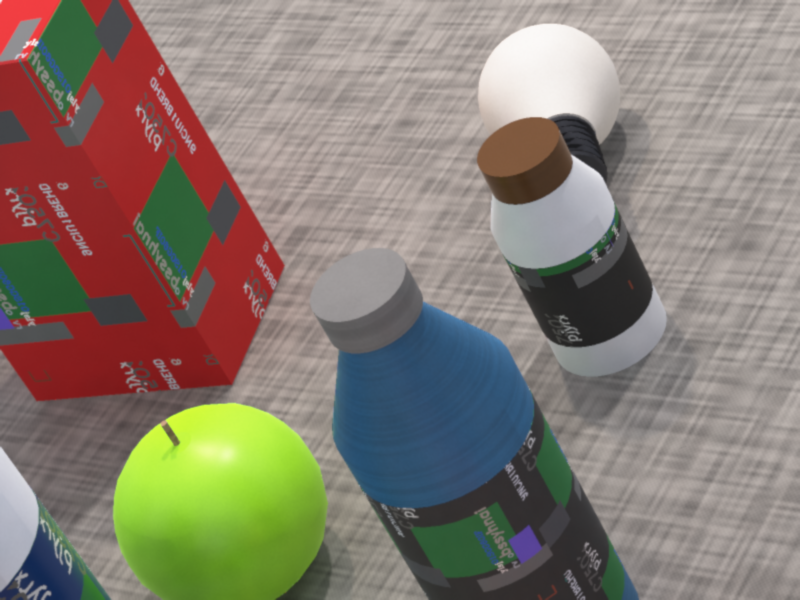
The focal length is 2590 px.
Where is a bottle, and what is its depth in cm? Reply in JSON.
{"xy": [455, 447], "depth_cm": 74.9}
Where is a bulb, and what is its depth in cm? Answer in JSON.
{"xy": [553, 87], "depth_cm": 97.7}
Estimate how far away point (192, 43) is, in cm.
120.0
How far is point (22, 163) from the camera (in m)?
0.941
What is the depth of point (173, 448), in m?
0.874
